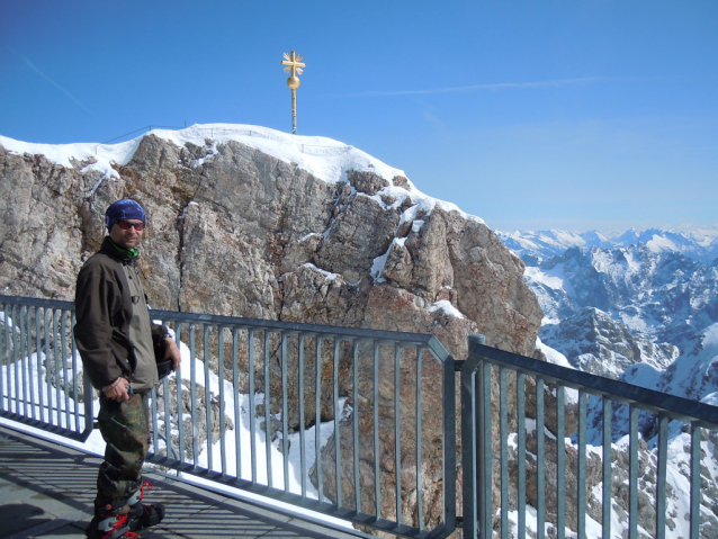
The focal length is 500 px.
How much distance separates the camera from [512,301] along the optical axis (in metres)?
23.3

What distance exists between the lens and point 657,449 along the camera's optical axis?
1.92m

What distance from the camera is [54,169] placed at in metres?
21.2

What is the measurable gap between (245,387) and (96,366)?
692 inches

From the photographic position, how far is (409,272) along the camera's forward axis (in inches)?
838

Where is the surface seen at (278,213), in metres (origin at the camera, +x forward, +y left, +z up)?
(23.48, 3.75, 2.62)

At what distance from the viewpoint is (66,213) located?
21.0 m

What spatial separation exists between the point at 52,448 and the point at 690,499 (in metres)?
5.22

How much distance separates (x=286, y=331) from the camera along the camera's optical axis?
372cm

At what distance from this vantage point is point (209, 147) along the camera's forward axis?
24.2m

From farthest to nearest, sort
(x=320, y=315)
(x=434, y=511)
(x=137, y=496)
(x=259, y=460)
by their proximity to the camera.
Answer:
(x=320, y=315)
(x=434, y=511)
(x=259, y=460)
(x=137, y=496)

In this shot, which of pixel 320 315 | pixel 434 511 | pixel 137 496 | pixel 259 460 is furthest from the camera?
pixel 320 315

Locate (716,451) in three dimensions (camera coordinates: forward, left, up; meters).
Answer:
(2.04, -1.45, -0.74)

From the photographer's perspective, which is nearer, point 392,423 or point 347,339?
point 347,339

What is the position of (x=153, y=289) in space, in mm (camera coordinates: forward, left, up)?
(21266, 8675, -856)

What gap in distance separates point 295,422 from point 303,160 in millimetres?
12264

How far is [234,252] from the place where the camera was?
2259 cm

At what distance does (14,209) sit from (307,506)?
21525 mm

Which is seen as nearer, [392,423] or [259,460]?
[259,460]

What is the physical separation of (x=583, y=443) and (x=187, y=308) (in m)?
21.1

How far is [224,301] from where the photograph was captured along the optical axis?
72.0ft

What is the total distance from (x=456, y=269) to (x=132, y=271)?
20756 millimetres

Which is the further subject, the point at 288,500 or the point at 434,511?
the point at 434,511
